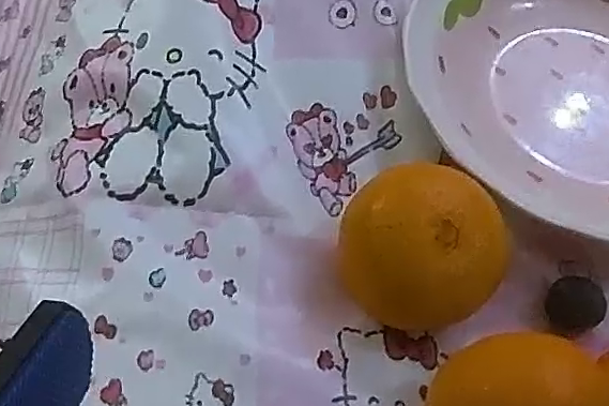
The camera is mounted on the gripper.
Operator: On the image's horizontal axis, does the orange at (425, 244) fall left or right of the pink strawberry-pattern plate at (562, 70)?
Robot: Left
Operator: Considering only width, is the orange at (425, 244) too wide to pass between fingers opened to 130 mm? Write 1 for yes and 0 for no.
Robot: 0
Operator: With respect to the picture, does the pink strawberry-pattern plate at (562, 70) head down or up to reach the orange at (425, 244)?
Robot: Down
